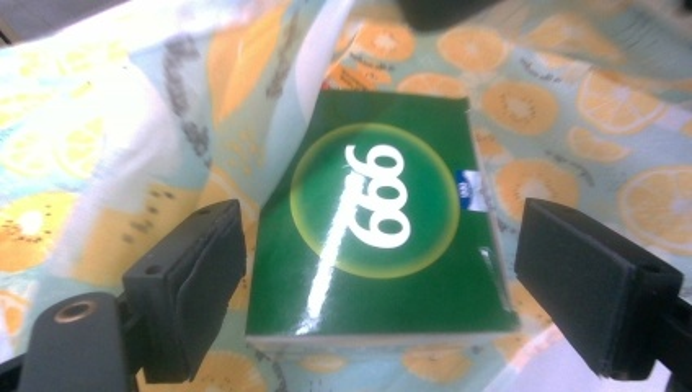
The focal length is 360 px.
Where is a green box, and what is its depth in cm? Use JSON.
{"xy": [377, 270], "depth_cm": 8.5}
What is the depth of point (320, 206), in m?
0.092
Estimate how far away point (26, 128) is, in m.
0.200
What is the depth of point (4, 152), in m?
0.189
